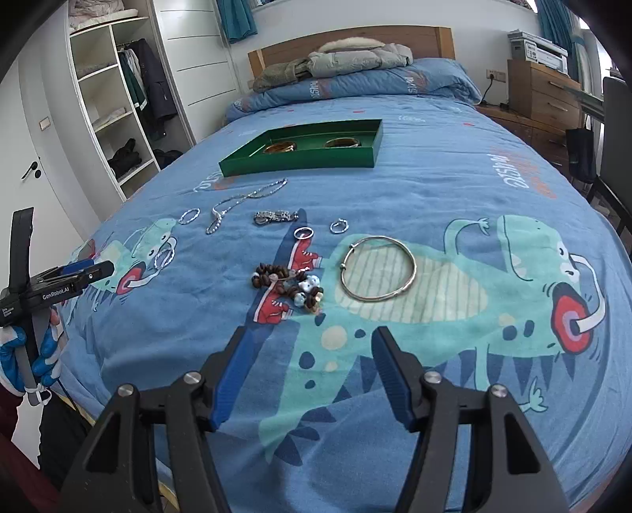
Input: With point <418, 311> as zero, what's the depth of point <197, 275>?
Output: 88mm
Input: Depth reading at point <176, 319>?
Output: 220mm
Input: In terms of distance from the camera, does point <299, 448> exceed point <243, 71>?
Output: no
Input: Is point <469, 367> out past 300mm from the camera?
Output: no
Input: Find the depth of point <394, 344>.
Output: 95mm
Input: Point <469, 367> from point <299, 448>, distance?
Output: 125mm
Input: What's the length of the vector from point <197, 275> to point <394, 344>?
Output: 237mm
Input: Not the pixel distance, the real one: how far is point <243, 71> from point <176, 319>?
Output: 2257mm
